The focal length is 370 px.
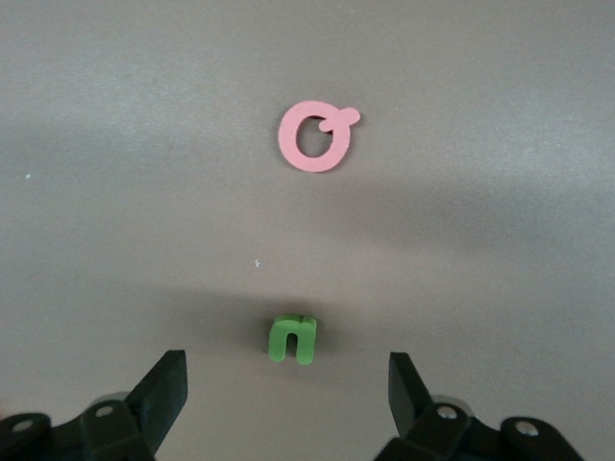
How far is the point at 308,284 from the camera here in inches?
7.63

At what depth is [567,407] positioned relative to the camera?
200 mm

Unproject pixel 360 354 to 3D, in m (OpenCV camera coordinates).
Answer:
(0.027, 0.065, 0.200)

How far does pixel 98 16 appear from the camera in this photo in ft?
0.567

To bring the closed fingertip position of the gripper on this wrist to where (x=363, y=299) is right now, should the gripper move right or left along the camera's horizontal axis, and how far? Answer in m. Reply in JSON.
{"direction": "right", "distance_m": 0.038}

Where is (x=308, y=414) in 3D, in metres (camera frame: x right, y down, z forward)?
(-0.001, 0.101, 0.209)

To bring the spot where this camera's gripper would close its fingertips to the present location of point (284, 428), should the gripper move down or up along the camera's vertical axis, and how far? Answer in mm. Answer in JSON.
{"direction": "down", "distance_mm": 49}

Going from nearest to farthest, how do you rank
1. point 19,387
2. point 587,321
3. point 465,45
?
point 465,45, point 587,321, point 19,387

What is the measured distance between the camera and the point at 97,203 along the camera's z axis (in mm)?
191

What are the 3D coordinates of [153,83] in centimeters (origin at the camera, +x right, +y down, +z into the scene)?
(-7.6, -7.3, 17.8)

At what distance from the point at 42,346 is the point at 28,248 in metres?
0.057

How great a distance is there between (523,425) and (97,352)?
20.9 cm

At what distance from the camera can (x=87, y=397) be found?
0.214m

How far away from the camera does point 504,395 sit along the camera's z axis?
0.659 ft

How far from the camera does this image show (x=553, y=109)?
6.74 inches

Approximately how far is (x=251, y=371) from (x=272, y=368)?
12 mm

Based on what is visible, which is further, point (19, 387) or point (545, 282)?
point (19, 387)

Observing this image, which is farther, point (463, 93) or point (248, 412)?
point (248, 412)

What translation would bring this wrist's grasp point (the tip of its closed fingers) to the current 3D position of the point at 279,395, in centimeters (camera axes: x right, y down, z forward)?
(-0.7, 2.8, 4.3)

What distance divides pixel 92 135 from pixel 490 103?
7.60 inches

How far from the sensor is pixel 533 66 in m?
0.168

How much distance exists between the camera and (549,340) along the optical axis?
0.193m

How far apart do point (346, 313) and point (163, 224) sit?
0.105 meters

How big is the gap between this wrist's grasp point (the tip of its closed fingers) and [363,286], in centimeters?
5.9

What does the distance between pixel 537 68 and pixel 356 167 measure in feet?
0.304

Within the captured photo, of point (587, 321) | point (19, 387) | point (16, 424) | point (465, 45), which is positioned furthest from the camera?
point (19, 387)
